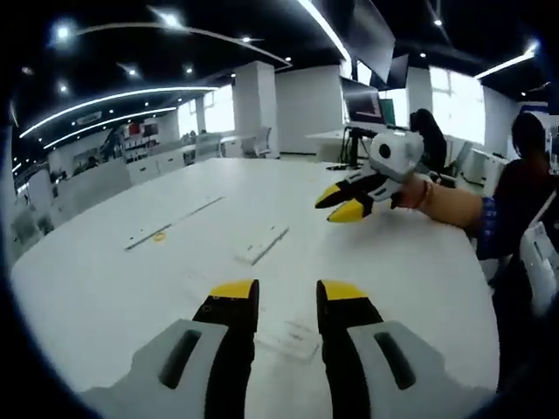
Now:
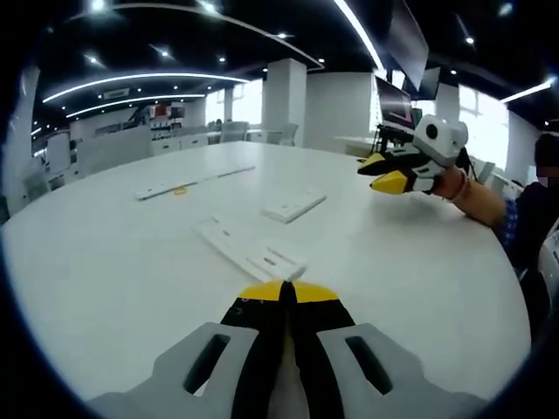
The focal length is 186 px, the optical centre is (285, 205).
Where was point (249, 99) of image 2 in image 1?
[220, 107]
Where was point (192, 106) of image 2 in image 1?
[165, 121]
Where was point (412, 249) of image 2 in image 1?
[372, 281]
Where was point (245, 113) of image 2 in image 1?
[218, 122]
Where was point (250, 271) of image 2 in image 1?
hidden
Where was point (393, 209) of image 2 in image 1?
[359, 232]
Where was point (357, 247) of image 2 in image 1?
hidden
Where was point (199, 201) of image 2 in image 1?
[177, 248]
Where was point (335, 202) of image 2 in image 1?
[301, 233]
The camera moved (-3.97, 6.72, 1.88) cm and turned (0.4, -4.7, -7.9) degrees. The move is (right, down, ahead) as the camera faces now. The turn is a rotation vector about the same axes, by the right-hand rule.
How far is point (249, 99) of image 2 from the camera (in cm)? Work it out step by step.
Same point in image 1: (220, 107)
Lens distortion: too large to triangulate
Depth ≈ 498.4 cm
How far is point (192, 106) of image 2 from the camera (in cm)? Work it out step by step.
Same point in image 1: (165, 121)
Lens distortion: too large to triangulate
Depth ≈ 509.9 cm
